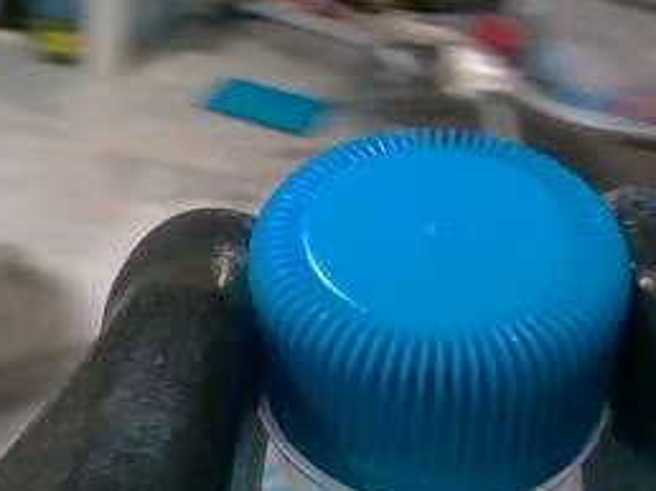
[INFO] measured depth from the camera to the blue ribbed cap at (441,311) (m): 0.073
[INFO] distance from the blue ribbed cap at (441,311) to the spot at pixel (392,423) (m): 0.009
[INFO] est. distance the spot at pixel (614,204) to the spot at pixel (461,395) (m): 0.027
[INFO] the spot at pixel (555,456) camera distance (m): 0.078
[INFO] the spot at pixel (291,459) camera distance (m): 0.082
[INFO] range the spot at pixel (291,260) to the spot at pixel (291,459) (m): 0.016
